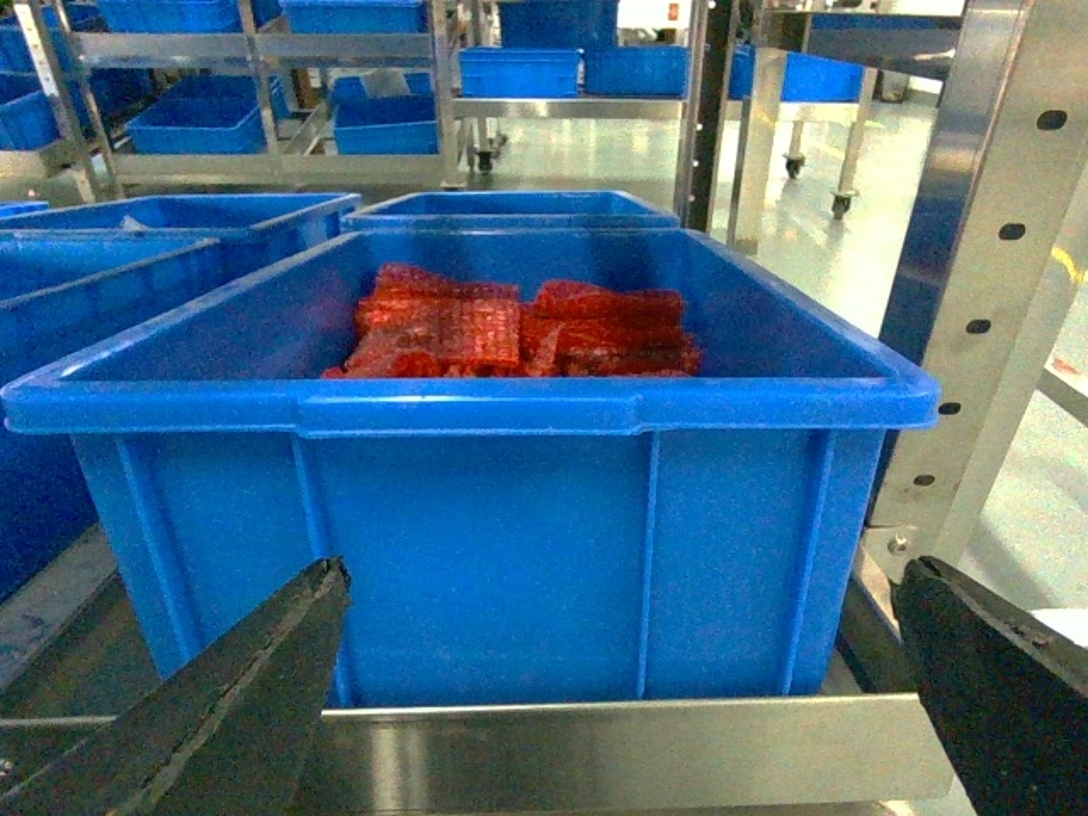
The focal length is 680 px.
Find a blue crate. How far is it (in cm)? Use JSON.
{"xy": [478, 544], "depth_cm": 27.0}
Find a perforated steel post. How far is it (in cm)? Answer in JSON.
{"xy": [1003, 223], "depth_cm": 31.6}
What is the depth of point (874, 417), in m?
0.247
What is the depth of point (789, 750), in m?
0.327
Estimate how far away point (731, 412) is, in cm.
24.1
